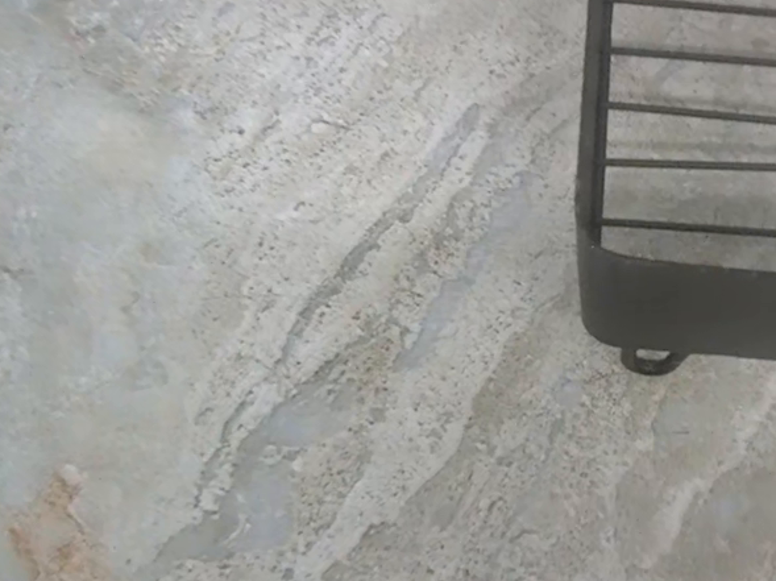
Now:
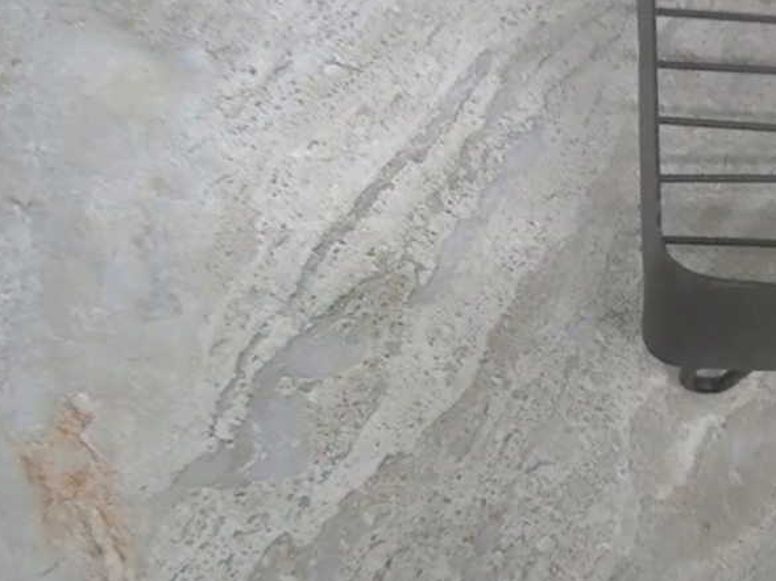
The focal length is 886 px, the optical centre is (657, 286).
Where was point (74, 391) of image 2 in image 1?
[61, 463]
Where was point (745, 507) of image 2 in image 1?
[731, 576]
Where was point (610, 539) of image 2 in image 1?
out of view
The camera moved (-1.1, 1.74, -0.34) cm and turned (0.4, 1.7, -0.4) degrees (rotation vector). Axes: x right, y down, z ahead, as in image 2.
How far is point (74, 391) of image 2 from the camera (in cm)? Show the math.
Match in image 1: (61, 463)
Lens distortion: small, but non-square pixels can throw off triangulation
Estimated depth ≈ 22.3 cm
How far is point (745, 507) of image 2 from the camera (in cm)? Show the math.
Match in image 1: (731, 576)
Lens distortion: small, but non-square pixels can throw off triangulation
Estimated depth ≈ 23.4 cm
